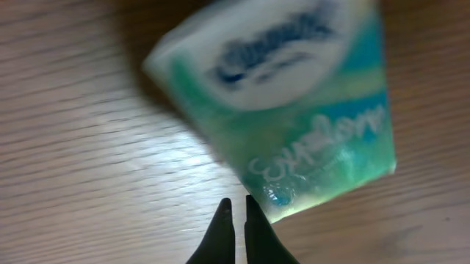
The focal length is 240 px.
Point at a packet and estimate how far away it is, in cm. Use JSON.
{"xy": [266, 66], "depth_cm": 7.1}
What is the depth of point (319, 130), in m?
0.08
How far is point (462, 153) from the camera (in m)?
0.13
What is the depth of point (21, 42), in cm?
7.0
